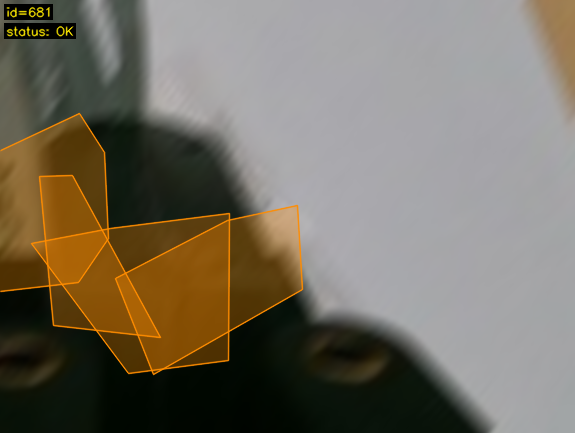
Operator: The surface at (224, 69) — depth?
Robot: ~399 millimeters
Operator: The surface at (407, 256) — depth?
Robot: ~423 millimeters
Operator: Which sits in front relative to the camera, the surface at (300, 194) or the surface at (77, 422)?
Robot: The surface at (77, 422)
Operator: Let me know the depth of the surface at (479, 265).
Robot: ~441 millimeters
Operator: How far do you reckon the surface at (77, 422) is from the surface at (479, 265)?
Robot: ~388 millimeters
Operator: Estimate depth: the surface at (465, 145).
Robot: ~456 millimeters
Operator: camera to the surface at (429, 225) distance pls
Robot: ~433 millimeters
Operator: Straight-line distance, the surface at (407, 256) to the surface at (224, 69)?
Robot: ~107 millimeters
